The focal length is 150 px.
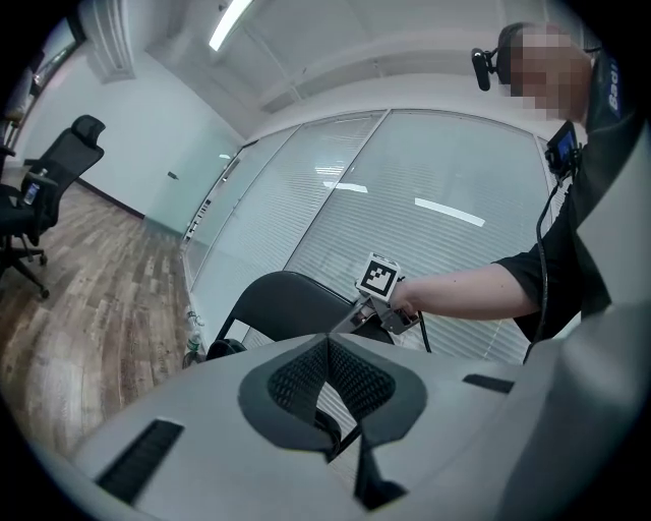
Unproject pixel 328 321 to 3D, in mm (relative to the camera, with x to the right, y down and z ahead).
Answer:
(3, 127, 313)

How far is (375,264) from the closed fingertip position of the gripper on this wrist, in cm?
18.5

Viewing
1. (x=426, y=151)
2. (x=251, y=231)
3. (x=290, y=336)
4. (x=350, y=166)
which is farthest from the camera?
(x=251, y=231)

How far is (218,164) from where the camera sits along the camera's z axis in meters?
2.552

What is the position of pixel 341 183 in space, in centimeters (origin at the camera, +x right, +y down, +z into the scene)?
(8.9, -47.4, 87.1)

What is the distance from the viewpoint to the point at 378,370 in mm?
64

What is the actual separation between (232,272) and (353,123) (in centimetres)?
162.9

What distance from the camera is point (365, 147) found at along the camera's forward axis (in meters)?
0.896

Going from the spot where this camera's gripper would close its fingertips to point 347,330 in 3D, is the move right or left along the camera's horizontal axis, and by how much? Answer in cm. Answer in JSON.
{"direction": "right", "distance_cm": 3.1}

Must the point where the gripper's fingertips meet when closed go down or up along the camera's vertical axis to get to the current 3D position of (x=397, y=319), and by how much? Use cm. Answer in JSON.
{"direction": "down", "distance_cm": 5.6}

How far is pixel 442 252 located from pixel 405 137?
32.13 inches

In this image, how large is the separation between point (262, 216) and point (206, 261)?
2.922 feet

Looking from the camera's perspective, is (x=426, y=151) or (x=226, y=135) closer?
(x=426, y=151)

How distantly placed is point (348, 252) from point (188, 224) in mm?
3692

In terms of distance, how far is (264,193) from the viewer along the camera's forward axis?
49.47 inches

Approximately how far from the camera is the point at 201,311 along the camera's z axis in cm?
114.5

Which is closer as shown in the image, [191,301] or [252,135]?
[191,301]

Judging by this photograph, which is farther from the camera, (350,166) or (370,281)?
(350,166)

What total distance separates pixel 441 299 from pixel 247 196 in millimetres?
1735

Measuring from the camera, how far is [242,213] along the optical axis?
52.61 inches

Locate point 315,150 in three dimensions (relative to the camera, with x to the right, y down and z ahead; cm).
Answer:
(-9.3, -96.6, 115.4)

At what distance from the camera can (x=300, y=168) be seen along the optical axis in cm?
114.6

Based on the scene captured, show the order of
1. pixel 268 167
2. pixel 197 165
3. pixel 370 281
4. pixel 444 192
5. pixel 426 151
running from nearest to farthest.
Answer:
pixel 370 281
pixel 444 192
pixel 426 151
pixel 268 167
pixel 197 165

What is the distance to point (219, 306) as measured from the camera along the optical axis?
1.030m

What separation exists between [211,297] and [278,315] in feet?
3.941

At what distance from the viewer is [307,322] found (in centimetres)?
32.4

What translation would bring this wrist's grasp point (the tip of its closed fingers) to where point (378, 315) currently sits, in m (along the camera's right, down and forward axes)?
(0.090, 0.049, 0.159)
